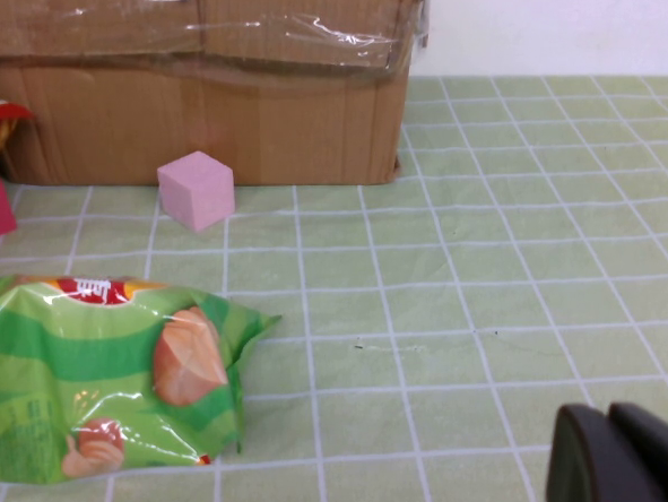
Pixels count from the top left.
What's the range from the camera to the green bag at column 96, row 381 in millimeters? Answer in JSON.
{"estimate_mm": 298}

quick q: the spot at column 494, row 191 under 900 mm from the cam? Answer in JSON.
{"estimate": true}

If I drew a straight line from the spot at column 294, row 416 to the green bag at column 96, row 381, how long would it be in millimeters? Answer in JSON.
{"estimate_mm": 105}

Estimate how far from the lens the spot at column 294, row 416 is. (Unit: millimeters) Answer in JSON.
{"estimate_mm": 355}

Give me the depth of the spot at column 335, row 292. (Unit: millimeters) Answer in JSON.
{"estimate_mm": 428}

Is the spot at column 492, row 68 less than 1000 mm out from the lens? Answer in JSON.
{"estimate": true}

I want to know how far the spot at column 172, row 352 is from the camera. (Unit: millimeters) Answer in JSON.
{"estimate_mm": 293}

